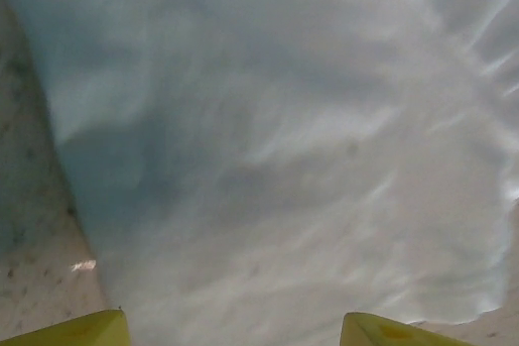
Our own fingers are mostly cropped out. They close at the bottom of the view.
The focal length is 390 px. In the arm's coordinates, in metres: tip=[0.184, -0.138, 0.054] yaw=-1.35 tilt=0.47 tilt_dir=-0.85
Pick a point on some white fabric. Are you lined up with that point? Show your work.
White fabric: pixel (301, 132)
Where the gripper would land: (183, 260)
Gap right in the image ≈ 0.043 m
Gap up in the image ≈ 0.041 m
Image right, in the arm's axes = (cos(yaw), sin(yaw)) = (cos(-1.35), sin(-1.35)) = (0.219, -0.976)
Image up, in the arm's axes = (-sin(yaw), cos(yaw)) = (0.976, 0.219)
Move = gap right · image right + gap up · image up = 0.043 · (0.219, -0.976) + 0.041 · (0.976, 0.219) = (0.049, -0.033) m
Target = tip + move = (0.184, -0.138) + (0.049, -0.033) = (0.233, -0.171) m
Distance to move = √(0.049² + (-0.033)²) = 0.059 m
Lined up (within 0.02 m)? 0.059 ≥ 0.02, so no
